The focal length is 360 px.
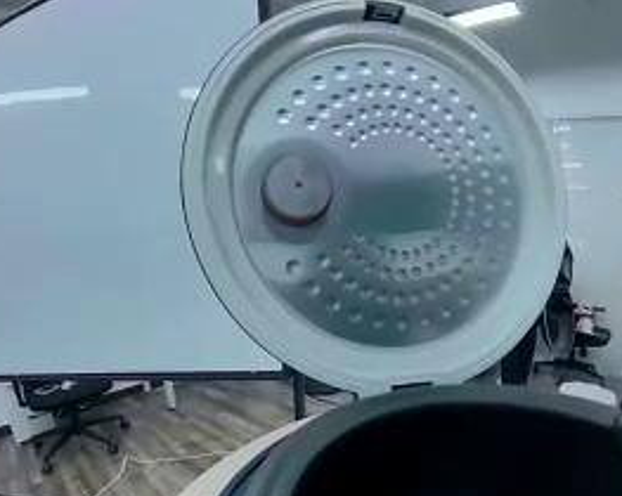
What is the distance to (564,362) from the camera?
2826 mm

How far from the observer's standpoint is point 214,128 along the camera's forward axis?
214 mm

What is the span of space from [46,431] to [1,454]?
376mm

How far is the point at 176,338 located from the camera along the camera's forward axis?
65.0cm

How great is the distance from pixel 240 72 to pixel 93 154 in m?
0.58

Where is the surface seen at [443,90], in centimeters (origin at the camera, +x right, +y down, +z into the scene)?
(9.1, -11.3, 25.4)

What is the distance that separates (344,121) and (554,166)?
15.7 cm

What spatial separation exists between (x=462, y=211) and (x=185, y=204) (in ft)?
0.59

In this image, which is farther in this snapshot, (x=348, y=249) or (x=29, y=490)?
(x=29, y=490)

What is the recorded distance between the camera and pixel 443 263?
242mm

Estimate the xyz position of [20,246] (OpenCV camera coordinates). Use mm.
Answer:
(-635, -50, 670)

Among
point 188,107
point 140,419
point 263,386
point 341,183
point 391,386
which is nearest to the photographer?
point 391,386

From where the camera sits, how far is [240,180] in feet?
0.72

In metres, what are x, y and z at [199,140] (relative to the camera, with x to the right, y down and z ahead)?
(-0.061, -0.064, 0.208)

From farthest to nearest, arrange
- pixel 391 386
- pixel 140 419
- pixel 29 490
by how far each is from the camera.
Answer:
pixel 140 419
pixel 29 490
pixel 391 386

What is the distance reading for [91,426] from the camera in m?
1.80

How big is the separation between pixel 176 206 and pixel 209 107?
0.47 metres

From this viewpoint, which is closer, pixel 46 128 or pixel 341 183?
pixel 341 183

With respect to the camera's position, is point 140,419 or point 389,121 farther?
point 140,419

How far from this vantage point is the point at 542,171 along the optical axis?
25.7cm

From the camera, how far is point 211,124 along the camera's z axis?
211 mm

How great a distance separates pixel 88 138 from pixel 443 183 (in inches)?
26.87

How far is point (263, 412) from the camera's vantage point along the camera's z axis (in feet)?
7.18
